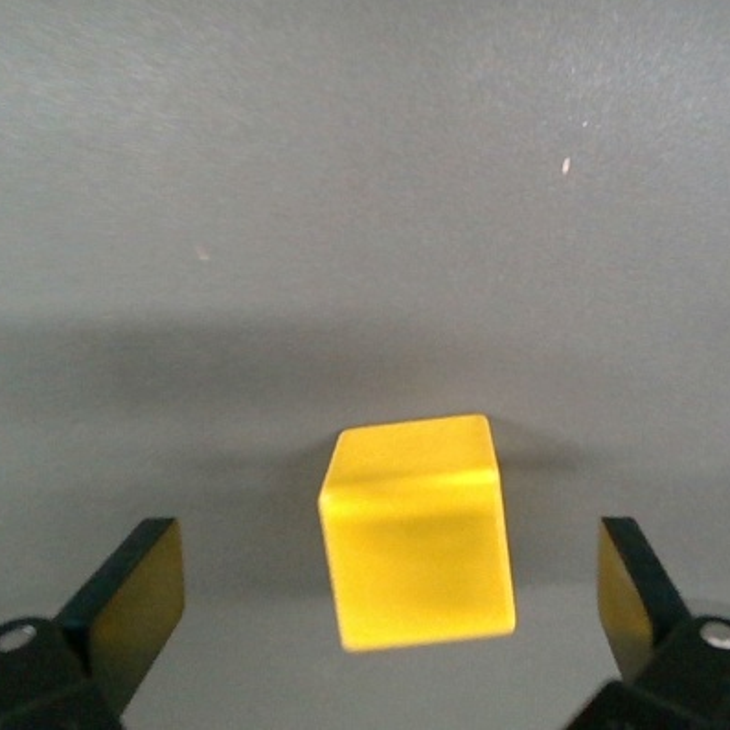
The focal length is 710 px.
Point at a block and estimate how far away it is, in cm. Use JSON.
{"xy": [412, 532], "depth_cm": 18.9}
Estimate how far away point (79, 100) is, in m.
0.225
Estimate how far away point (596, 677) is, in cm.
25.4
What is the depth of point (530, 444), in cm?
24.1
